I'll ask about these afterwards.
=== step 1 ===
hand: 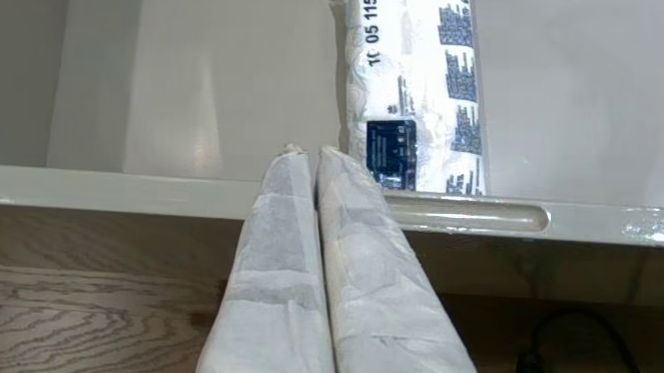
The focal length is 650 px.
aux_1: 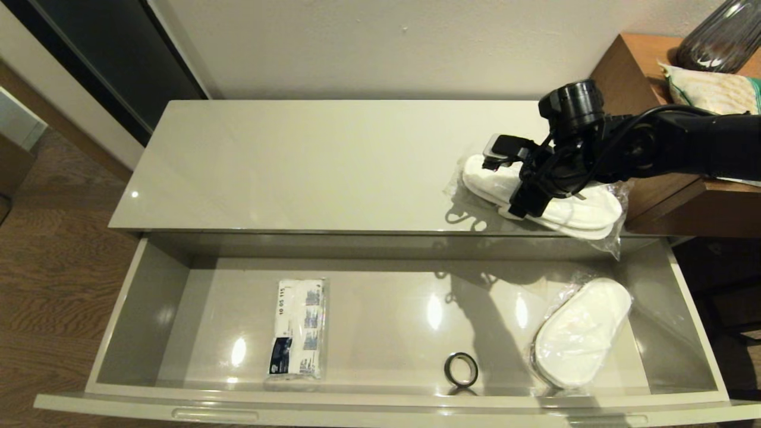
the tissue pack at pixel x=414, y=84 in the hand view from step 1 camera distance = 20 inches
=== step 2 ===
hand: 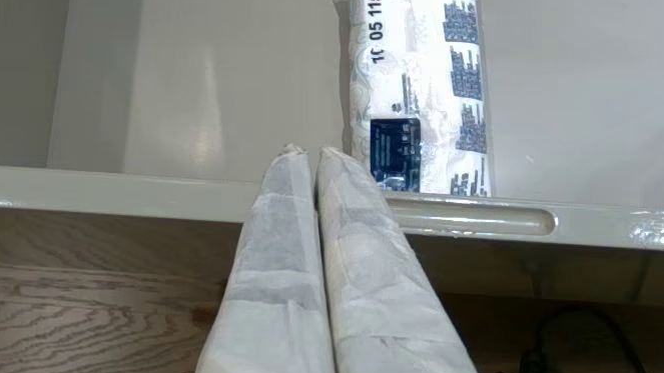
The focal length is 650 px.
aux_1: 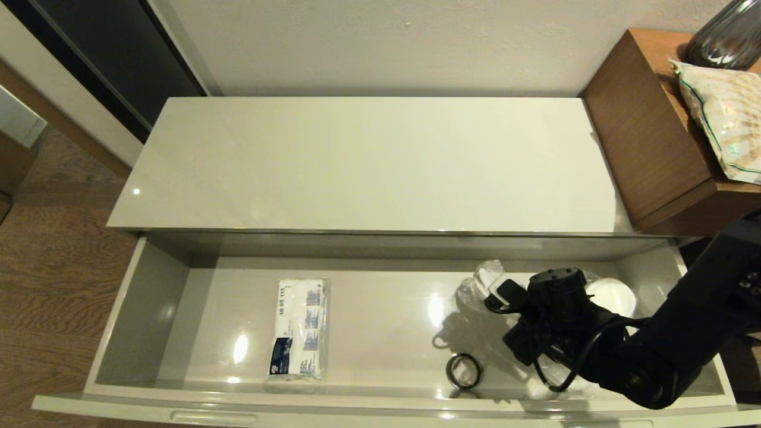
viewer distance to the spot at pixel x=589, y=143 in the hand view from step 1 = 22 inches
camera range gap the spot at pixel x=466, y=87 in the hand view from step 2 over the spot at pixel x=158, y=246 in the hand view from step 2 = 6 inches
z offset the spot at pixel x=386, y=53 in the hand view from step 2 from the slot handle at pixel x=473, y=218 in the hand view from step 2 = 8 inches
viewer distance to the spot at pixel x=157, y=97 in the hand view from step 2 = 20 inches
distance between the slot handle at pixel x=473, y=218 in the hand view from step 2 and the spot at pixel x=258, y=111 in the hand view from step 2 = 10 inches
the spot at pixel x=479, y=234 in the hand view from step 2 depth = 12 inches
